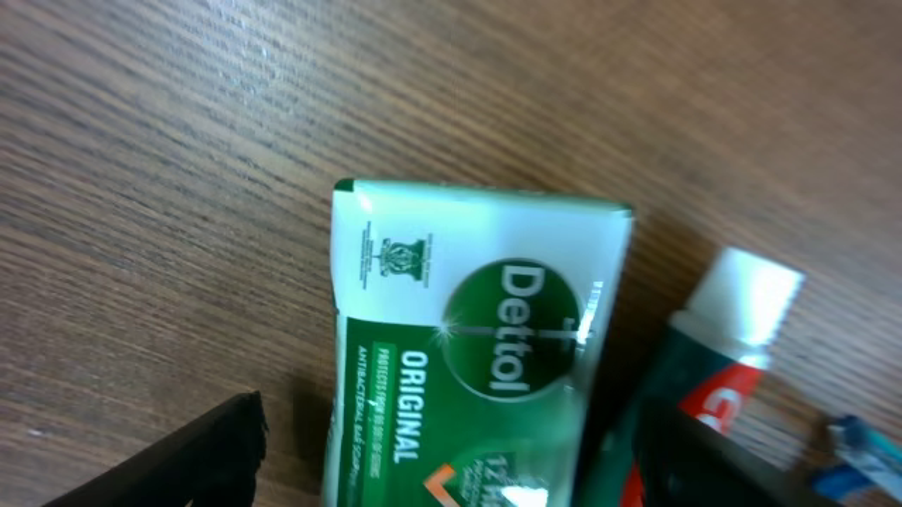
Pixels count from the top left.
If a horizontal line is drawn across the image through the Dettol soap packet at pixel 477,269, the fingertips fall below it.
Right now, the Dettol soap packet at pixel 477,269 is 1.3 in from the gripper tips.
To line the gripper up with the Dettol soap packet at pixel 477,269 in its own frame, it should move 0.2 in right and 1.3 in up.
